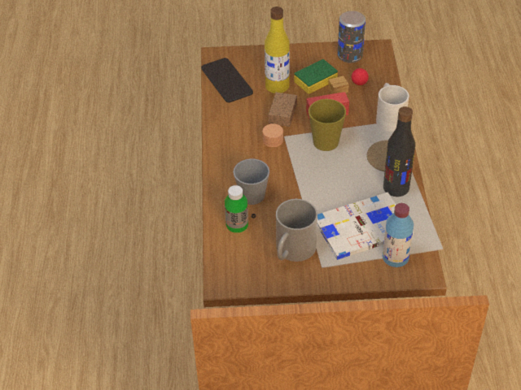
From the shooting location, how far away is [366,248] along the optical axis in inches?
81.74

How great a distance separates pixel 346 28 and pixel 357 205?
1.712ft

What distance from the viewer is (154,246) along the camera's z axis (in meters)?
3.060

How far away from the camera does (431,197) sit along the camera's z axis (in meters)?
3.181

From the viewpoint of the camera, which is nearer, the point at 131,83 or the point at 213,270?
the point at 213,270

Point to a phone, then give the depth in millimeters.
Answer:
(227, 80), 2462 millimeters

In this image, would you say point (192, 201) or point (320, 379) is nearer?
point (320, 379)

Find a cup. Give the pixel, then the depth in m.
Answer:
[252,179], 2.201 m

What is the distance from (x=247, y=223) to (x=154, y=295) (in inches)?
35.00

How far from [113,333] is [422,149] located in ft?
4.057

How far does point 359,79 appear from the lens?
95.34 inches

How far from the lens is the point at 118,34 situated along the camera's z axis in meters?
3.800

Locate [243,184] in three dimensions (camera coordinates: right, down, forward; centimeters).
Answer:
(-3.6, -2.2, 212.3)

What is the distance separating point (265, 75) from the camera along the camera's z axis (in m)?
2.420

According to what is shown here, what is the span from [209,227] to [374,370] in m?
0.508

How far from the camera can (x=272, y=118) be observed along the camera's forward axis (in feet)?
7.688

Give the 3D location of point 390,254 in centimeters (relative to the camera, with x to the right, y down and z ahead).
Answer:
(27.0, 12.4, 202.7)

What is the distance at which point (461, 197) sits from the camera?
3179mm
